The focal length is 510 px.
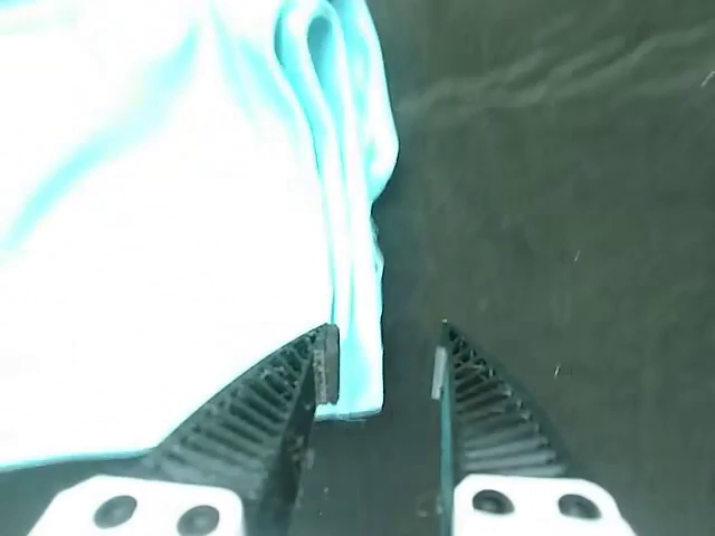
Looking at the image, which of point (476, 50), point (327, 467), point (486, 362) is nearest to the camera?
point (486, 362)

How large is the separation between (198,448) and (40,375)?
128mm

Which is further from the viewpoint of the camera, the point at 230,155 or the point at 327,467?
the point at 327,467

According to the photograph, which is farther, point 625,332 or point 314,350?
point 625,332

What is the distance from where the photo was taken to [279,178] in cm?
16.6

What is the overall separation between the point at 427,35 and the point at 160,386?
15.1 cm

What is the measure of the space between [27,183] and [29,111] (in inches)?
0.96

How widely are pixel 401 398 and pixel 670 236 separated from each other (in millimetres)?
116

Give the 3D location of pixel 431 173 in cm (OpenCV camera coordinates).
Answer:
(2.8, -3.0, 17.6)

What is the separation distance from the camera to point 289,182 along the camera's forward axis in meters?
0.165

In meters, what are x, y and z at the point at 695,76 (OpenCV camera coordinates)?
(0.110, -0.059, 0.162)

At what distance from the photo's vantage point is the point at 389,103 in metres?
0.163

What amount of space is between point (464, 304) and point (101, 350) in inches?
5.27

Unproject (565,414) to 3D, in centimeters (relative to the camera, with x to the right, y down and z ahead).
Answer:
(8.6, 6.2, 20.6)

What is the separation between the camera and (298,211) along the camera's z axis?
16.7 centimetres

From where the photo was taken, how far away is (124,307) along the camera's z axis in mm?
181

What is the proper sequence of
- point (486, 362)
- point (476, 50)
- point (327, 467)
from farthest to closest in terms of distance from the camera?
point (327, 467), point (476, 50), point (486, 362)

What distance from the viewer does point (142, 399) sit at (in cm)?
18.3

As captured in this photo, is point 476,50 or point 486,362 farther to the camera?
point 476,50

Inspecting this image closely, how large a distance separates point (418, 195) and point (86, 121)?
4.52 inches

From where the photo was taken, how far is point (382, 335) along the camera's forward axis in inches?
7.80

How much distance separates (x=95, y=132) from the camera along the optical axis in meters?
0.171

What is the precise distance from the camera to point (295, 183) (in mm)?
165
